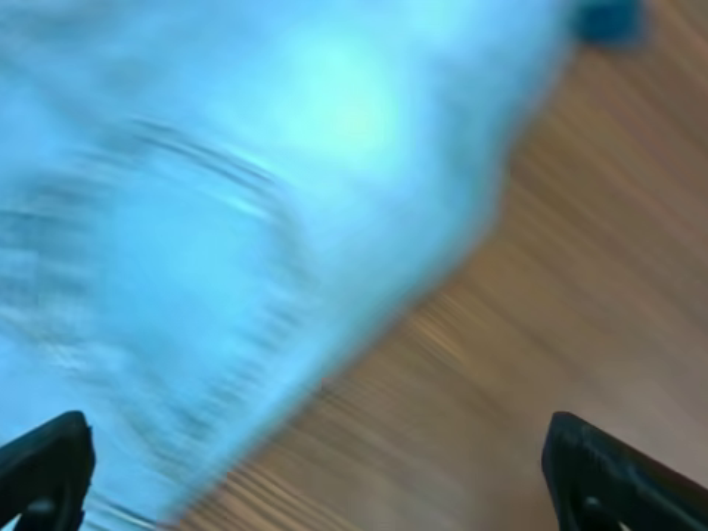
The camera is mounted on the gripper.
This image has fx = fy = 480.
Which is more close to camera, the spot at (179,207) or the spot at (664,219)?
The spot at (179,207).
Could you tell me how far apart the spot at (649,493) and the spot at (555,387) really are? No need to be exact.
Roughly 31 cm.
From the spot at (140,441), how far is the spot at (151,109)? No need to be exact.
Roughly 15 cm.
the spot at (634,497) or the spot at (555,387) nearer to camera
The spot at (634,497).
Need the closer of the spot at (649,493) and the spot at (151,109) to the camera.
The spot at (649,493).
